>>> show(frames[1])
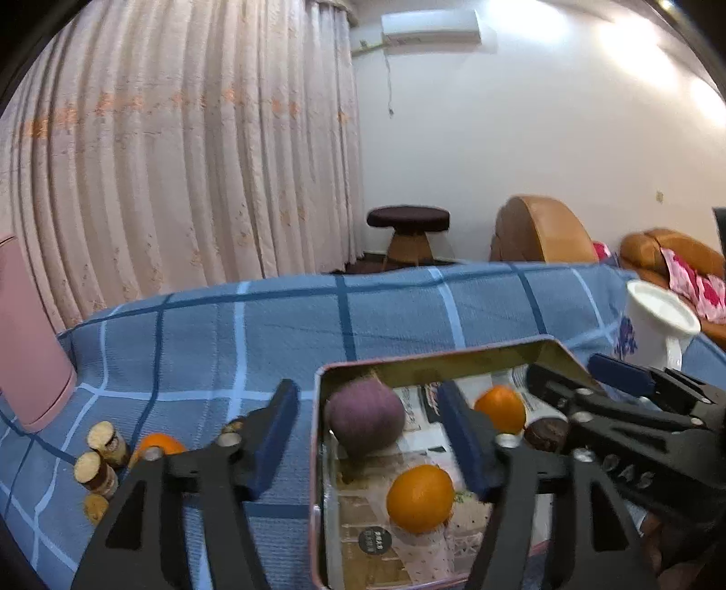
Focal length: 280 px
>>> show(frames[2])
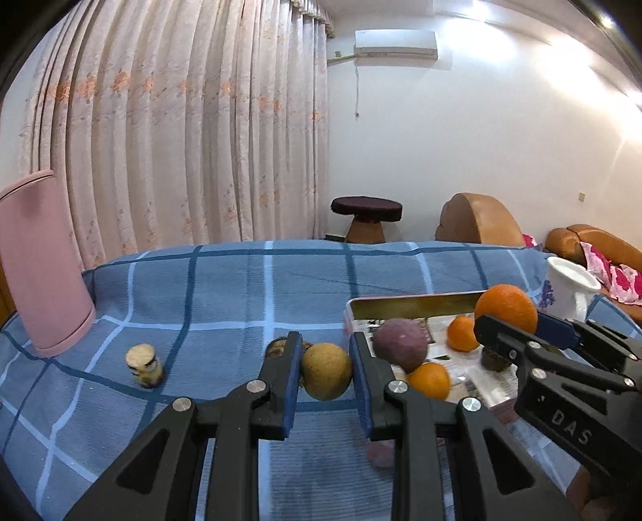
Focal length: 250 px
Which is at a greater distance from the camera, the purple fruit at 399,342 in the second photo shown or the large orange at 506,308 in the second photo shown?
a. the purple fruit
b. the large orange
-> a.
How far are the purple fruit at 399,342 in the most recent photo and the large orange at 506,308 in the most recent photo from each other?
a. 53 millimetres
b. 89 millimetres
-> b.
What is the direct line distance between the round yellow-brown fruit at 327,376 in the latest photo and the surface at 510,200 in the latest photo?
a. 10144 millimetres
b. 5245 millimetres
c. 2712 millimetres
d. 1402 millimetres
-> c.
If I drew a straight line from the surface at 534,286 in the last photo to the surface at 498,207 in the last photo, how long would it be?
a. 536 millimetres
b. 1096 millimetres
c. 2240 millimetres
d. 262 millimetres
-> b.
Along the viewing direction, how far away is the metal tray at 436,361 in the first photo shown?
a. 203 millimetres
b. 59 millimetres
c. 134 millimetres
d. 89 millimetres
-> a.
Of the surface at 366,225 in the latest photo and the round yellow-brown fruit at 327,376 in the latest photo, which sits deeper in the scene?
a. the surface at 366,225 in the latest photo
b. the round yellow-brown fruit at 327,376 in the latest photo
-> a.
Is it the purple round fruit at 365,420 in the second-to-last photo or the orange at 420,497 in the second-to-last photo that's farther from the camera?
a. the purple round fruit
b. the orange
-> a.
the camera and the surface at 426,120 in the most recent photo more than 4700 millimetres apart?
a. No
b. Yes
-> a.
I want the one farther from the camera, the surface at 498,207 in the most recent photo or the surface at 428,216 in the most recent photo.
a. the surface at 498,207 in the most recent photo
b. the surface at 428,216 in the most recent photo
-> b.
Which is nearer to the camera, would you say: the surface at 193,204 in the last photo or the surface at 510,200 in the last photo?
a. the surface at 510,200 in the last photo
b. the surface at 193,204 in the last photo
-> b.
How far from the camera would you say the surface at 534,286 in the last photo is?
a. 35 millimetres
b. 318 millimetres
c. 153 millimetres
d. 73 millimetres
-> b.
